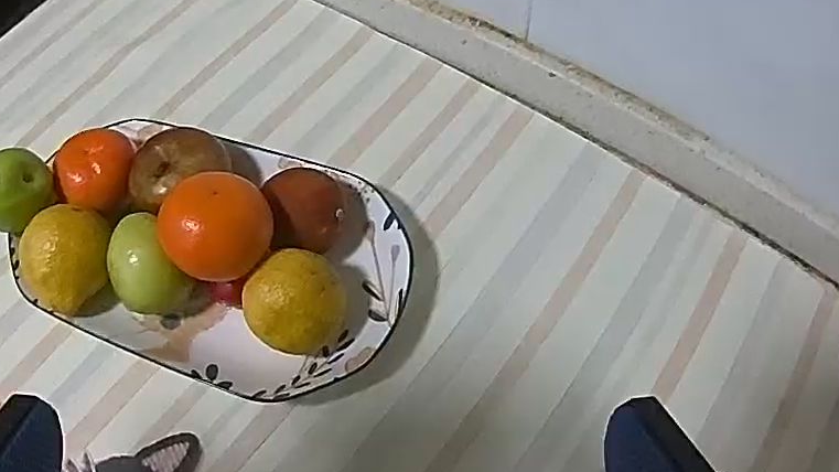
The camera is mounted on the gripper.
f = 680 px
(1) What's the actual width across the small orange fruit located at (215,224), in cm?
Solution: around 6.3 centimetres
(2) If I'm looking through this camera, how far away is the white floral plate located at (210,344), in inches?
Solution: around 15.8 inches
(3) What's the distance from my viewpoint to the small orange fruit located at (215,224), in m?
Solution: around 0.357 metres
